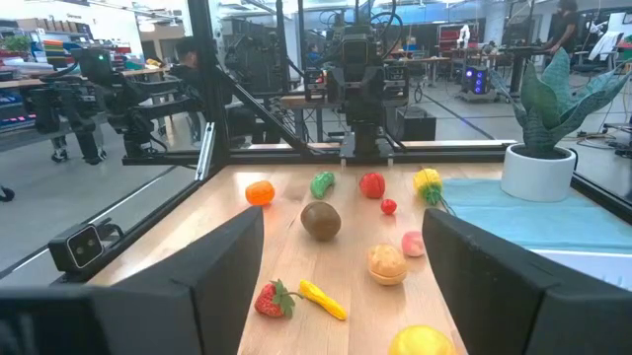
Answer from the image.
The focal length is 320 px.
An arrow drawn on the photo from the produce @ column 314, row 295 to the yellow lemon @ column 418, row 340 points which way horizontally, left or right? right
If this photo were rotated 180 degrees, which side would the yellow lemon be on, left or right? left
